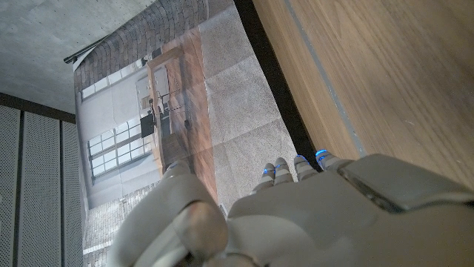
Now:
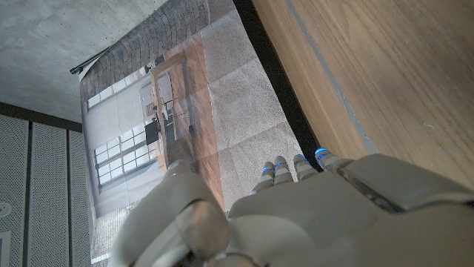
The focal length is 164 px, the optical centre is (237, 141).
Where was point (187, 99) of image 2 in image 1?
[184, 93]
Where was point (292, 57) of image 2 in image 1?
[288, 55]
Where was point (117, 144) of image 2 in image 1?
[111, 136]
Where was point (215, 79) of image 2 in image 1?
[212, 75]
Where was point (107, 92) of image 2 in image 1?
[102, 83]
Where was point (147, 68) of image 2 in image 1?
[144, 61]
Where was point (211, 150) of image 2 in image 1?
[206, 144]
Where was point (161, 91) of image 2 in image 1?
[158, 84]
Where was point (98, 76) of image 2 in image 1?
[93, 66]
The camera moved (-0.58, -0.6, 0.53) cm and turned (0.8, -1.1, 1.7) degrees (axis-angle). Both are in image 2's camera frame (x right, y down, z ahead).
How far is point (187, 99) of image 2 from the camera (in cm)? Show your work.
In image 1: (184, 93)
Lens distortion: small
Corrected for the turn = (184, 93) rotated by (-0.8, 1.1, -1.7) degrees = (186, 97)
Disparity in y = 97 - 99 = -2 px, too small to triangulate
Estimated depth ≈ 60.6 cm
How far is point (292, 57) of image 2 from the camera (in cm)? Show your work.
In image 1: (288, 55)
Lens distortion: small, but non-square pixels can throw off triangulation
Estimated depth ≈ 43.7 cm
